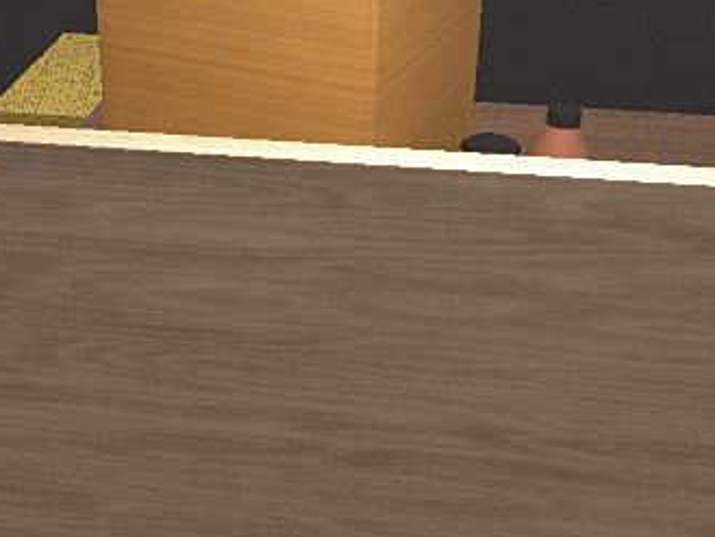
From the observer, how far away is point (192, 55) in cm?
95.2

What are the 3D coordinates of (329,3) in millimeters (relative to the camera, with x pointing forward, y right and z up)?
(883, -21, 200)

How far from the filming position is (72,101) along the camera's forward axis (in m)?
2.72

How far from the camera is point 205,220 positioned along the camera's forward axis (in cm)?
57.8

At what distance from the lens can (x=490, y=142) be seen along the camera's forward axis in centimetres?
101.8

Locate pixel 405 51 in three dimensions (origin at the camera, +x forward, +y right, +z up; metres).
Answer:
(0.948, 0.038, 0.176)

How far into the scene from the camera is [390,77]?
928mm

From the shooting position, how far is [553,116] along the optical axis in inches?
40.75

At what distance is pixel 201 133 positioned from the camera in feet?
3.23

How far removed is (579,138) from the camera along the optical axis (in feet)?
3.43

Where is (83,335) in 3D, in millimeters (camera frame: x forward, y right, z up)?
(617, -143, -34)

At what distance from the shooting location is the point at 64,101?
2717mm
